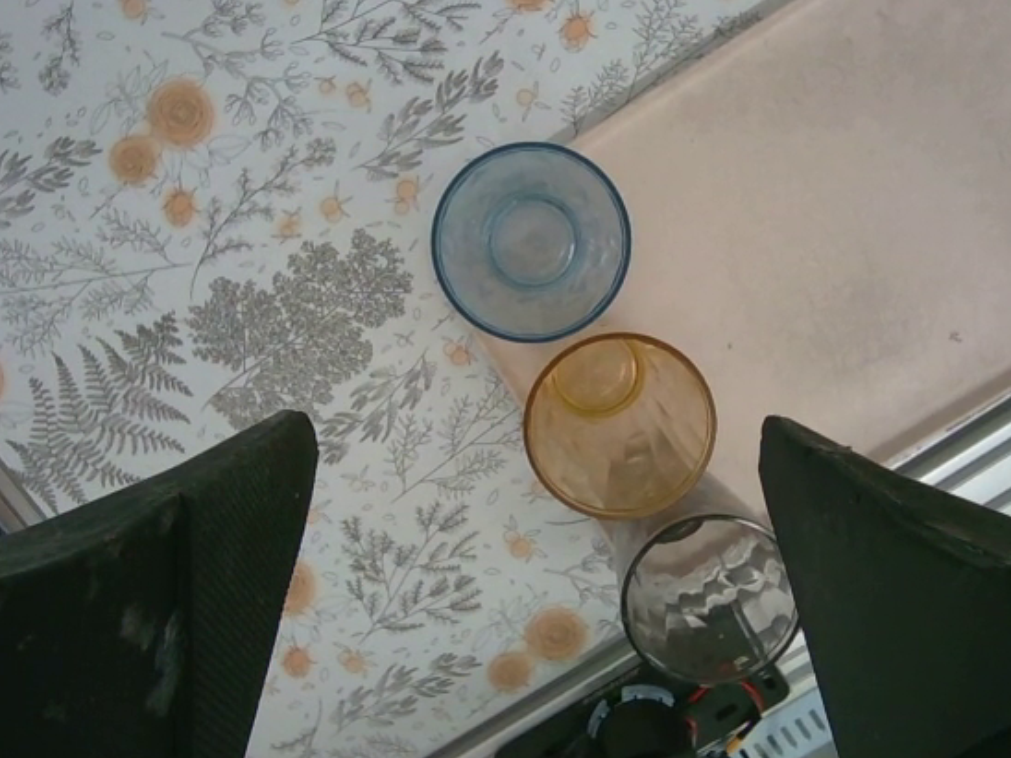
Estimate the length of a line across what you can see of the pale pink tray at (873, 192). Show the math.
Actual span: about 27.6 cm
Edge pixels: (739, 38), (973, 413)
Apparent span = sqrt((973 - 739)^2 + (413 - 38)^2) = 442 px
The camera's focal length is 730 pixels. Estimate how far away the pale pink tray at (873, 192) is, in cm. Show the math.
Distance = focal length * actual span / apparent span = 730 * 27.6 / 442 = 45.6 cm
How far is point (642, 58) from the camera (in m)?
0.427
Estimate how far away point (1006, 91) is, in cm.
42.5
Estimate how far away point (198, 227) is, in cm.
44.2
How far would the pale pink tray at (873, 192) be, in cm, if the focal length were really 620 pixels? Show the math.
Distance = focal length * actual span / apparent span = 620 * 27.6 / 442 = 38.7 cm
